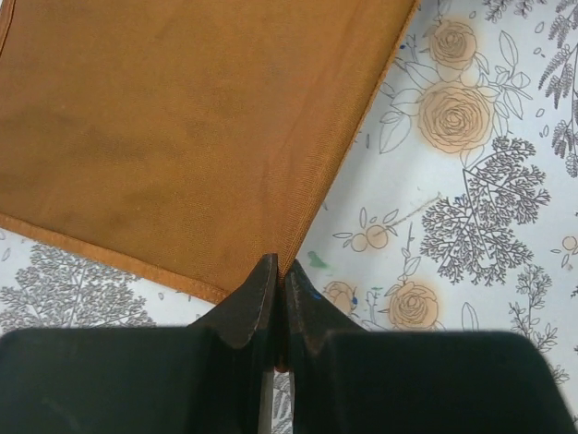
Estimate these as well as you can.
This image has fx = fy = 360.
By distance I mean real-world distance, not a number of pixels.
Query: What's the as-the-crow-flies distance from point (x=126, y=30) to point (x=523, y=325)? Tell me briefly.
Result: That's roughly 11 in.
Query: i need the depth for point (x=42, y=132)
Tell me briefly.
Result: 8 in.
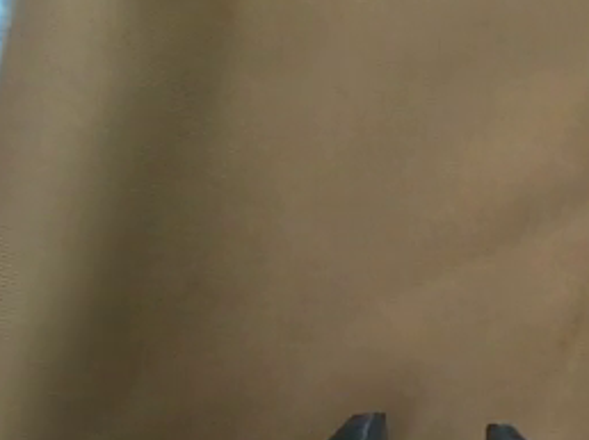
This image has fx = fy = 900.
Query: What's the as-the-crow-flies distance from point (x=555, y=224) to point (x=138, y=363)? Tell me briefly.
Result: That's roughly 3 in.
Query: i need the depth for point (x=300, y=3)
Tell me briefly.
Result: 6 in.
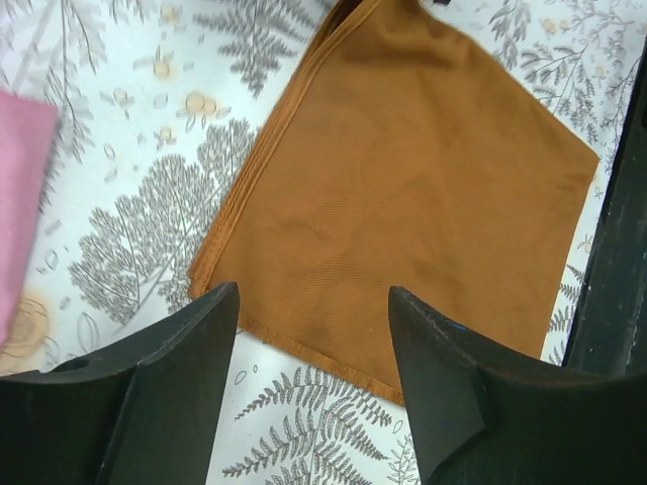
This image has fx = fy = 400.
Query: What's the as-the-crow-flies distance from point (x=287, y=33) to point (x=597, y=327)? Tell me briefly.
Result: That's roughly 13 in.
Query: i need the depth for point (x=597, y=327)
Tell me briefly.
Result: 13 in.
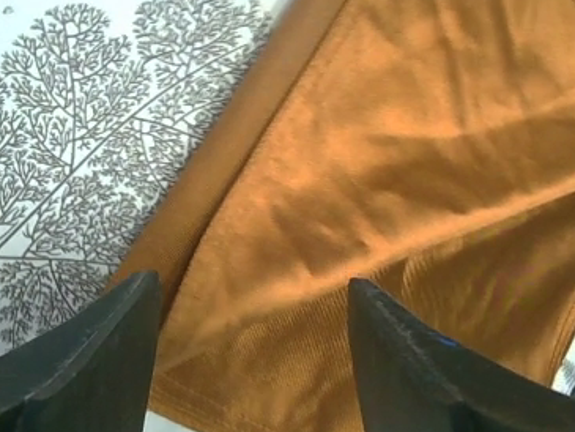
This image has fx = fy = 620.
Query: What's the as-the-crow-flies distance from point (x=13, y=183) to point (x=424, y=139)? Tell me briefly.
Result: That's roughly 6 in.
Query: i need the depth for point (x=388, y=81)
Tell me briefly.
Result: 9 in.
